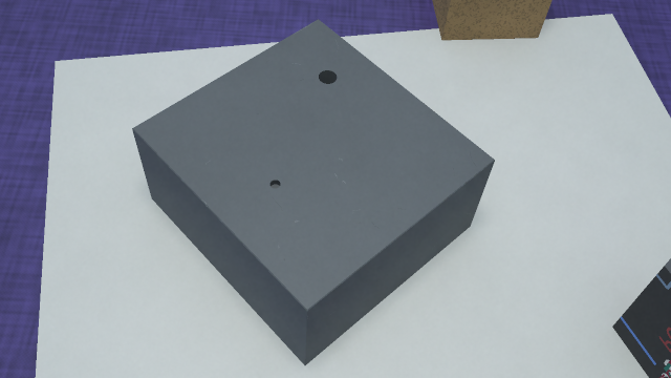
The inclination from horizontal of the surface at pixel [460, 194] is 89 degrees.
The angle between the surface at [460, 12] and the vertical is 0 degrees.
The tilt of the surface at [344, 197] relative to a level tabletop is 0 degrees.
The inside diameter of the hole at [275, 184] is 0.006 m.
